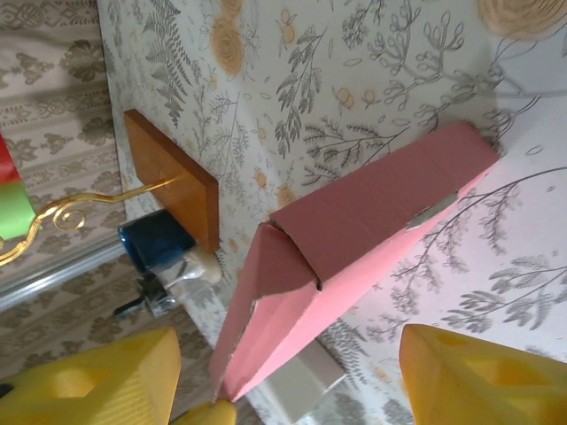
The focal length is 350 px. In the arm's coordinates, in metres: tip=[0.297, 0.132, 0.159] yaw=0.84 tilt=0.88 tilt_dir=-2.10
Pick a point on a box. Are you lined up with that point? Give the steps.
Box: at (354, 239)
Where the gripper would land if it went straight down: (507, 175)
Error right in the picture ≈ -0.010 m
Error up in the picture ≈ 0.010 m (measured in the arm's xy plane; from this camera angle, the point appears below the landing spot)
Picture right, in the arm's axes = (cos(yaw), sin(yaw)) = (cos(0.84), sin(0.84)) = (0.667, 0.745)
Picture up, in the arm's axes = (-sin(yaw), cos(yaw)) = (-0.745, 0.667)
Move = error right × picture right + error up × picture up = -0.010 × (0.667, 0.745) + 0.010 × (-0.745, 0.667) = (-0.014, -0.001) m
Goal = tip + move = (0.297, 0.132) + (-0.014, -0.001) = (0.283, 0.131) m
Distance to move = √((-0.014)² + (-0.001)²) = 0.014 m
Lined up (within 0.02 m)? 0.014 < 0.02, so yes
